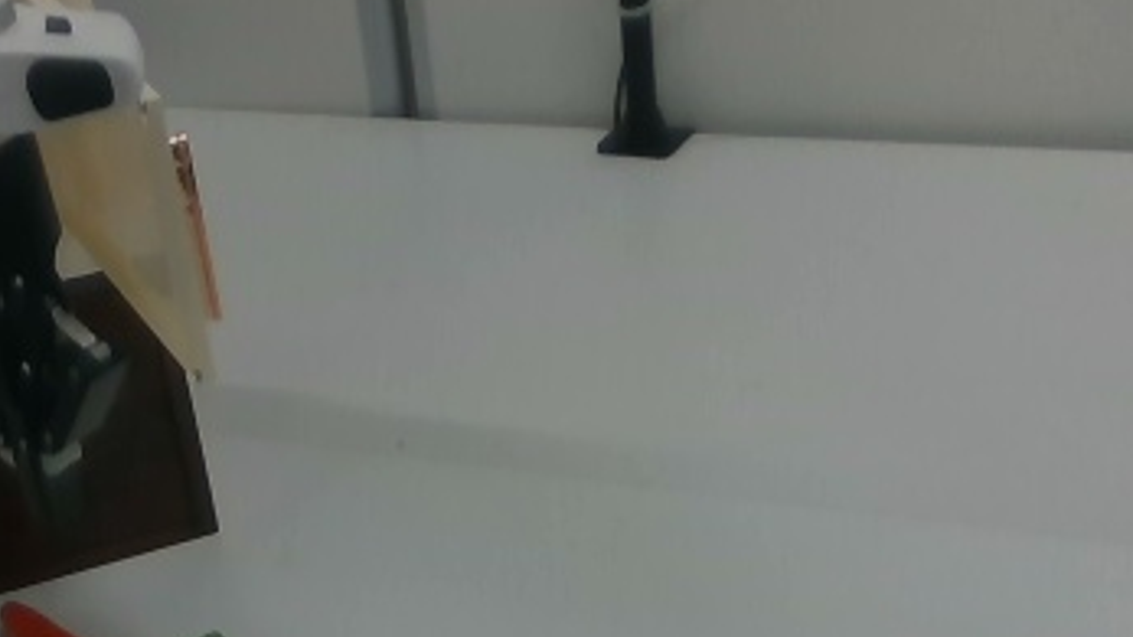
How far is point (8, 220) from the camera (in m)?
0.79
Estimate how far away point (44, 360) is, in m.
0.83
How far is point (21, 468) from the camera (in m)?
0.88
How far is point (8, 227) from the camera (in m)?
0.80
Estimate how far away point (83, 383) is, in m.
0.81
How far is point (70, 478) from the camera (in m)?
0.88
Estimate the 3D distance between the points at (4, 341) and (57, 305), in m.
0.03
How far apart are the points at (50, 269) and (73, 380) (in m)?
0.05
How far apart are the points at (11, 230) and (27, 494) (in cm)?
13.6
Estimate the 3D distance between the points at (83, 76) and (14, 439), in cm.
17.5
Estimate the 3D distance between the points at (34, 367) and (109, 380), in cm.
3.3
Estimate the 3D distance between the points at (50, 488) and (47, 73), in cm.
19.3
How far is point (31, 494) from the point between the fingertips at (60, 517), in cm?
2.0
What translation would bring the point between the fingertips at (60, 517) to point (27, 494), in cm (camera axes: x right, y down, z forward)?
-1.2, -1.0, -1.4
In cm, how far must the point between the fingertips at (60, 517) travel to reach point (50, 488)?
2.3
